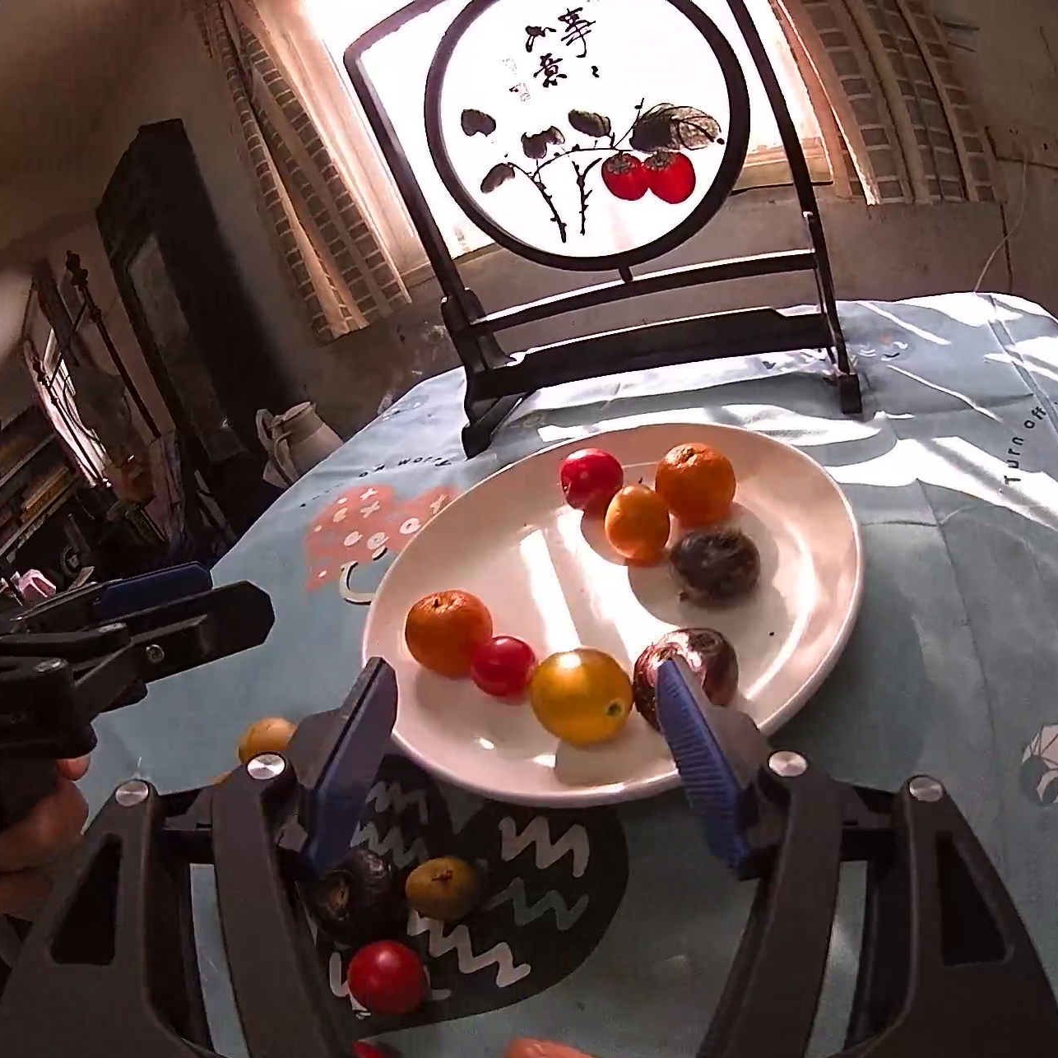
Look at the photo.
In a depth map coloured red for near and blue for far, would the round painted screen be redder than the yellow fruit seen at [580, 696]?
Answer:
no
Suppose the image is a map with north at the bottom. Is the yellow fruit seen at [580, 696] north of the round painted screen?
Answer:
yes
Is the white plate seen at [800, 626]'s pixel x-coordinate greater than half the image width?
Answer:
yes
If the robot must leave behind whichever item appears nearer the top of the photo, which of the round painted screen or the yellow fruit seen at [580, 696] does it take?
Answer:
the yellow fruit
